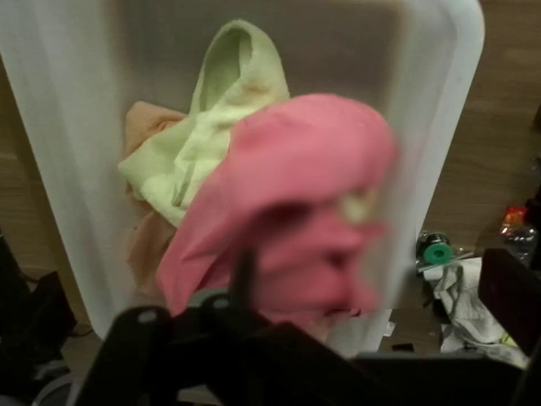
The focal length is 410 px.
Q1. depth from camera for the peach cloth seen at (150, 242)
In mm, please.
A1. approx. 409 millimeters

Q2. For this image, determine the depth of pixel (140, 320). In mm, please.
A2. approx. 106 millimeters

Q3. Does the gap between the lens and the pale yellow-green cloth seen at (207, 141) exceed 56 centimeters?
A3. no

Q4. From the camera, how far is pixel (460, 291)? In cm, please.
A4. approx. 71.4 centimeters

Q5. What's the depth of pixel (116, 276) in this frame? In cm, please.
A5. approx. 40.8 centimeters

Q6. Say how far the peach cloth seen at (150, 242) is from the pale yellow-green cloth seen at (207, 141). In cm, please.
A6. approx. 13.6 centimeters

